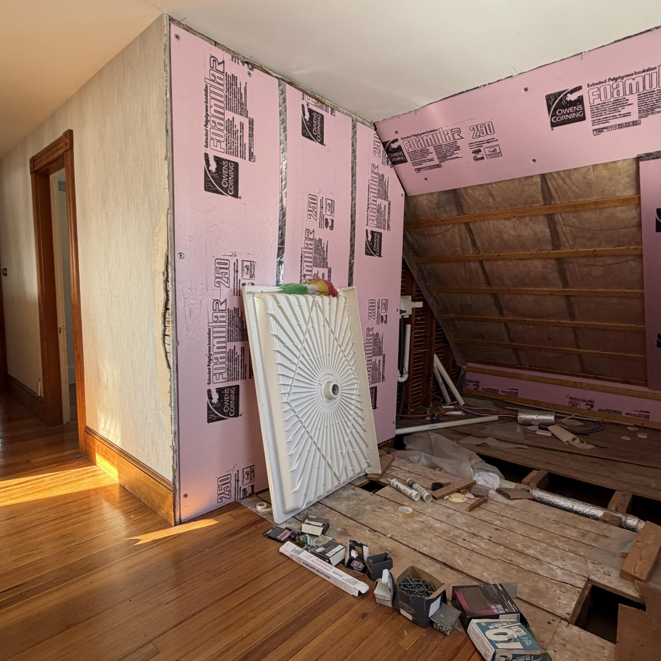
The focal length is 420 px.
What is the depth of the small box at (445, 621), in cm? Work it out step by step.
Endpoints: (452, 605), (437, 630)
Actual span ≈ 10.1 cm
Apparent span = sqrt((452 - 437)^2 + (630 - 605)^2) = 29 px
Distance from the camera = focal length * actual span / apparent span = 420 * 10.1 / 29 = 146.3 cm
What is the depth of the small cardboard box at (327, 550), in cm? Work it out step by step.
Endpoints: (308, 544), (341, 562)
Actual span ≈ 16.5 cm
Apparent span = sqrt((341 - 308)^2 + (562 - 544)^2) = 38 px
Distance from the camera = focal length * actual span / apparent span = 420 * 16.5 / 38 = 182.4 cm
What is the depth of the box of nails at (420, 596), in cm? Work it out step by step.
Endpoints: (395, 578), (439, 607)
Actual span ≈ 19.5 cm
Apparent span = sqrt((439 - 395)^2 + (607 - 578)^2) = 53 px
Distance from the camera = focal length * actual span / apparent span = 420 * 19.5 / 53 = 154.5 cm
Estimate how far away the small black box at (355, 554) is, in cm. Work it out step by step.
Endpoints: (356, 541), (356, 570)
Actual span ≈ 13.0 cm
Apparent span = 570 - 541 = 29 px
Distance from the camera = focal length * actual span / apparent span = 420 * 13.0 / 29 = 188.3 cm
